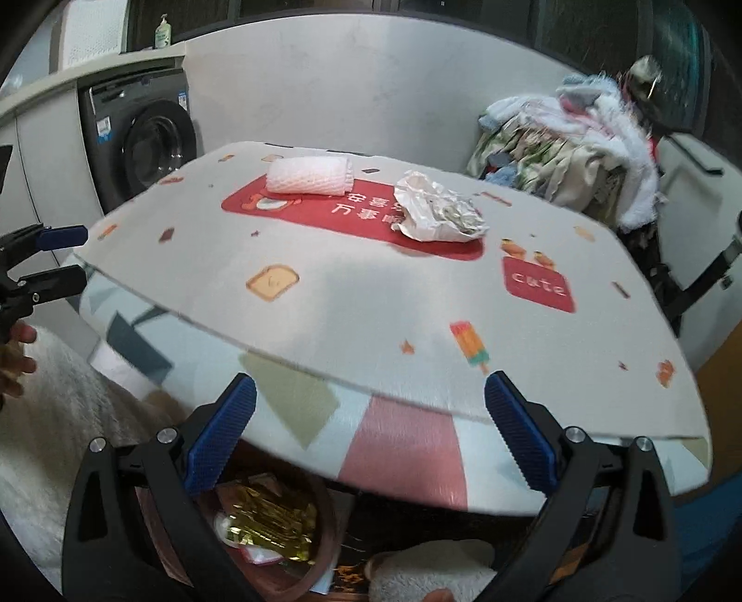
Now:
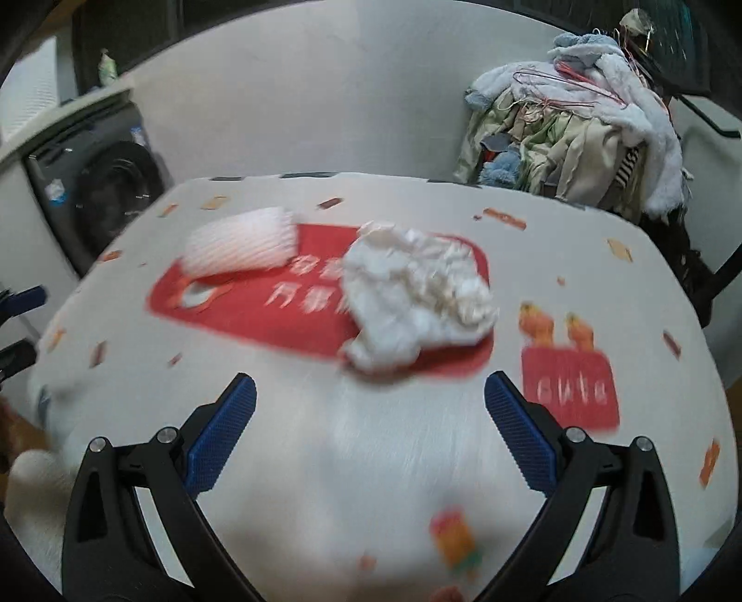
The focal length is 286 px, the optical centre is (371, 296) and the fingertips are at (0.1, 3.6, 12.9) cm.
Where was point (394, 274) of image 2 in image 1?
[425, 196]
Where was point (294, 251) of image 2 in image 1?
[350, 188]
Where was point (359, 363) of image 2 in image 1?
[405, 232]
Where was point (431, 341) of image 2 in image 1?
[447, 232]
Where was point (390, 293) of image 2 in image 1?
[423, 205]
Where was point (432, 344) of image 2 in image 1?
[446, 234]
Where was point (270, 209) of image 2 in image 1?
[338, 157]
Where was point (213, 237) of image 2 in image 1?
[294, 165]
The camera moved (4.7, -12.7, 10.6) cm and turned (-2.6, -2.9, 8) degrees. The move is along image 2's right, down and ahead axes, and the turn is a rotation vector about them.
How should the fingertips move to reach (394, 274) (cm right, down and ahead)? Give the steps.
In image 1: (425, 196)
Lens distortion: too large to triangulate
Estimated depth ≈ 20.0 cm
Right of the camera = (x - centre x) × depth / focal length = (394 - 371) × 20.0 / 286 = 1.6 cm
Down from the camera = (y - centre y) × depth / focal length = (274 - 296) × 20.0 / 286 = -1.5 cm
From the fingertips = (right, down, depth) - fingertips = (1.6, -1.5, 20.0) - (0.1, 3.6, 12.9) = (1.5, -5.1, 7.1) cm
Would closing now pinch that exact spot? no
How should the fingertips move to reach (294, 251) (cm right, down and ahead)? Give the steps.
In image 1: (350, 188)
Lens distortion: too large to triangulate
Estimated depth ≈ 28.3 cm
Right of the camera ≈ -7.8 cm
Down from the camera ≈ -4.7 cm
From the fingertips = (right, down, depth) - fingertips = (-7.8, -4.7, 28.3) - (0.1, 3.6, 12.9) = (-7.9, -8.3, 15.4) cm
Would closing now pinch that exact spot? no
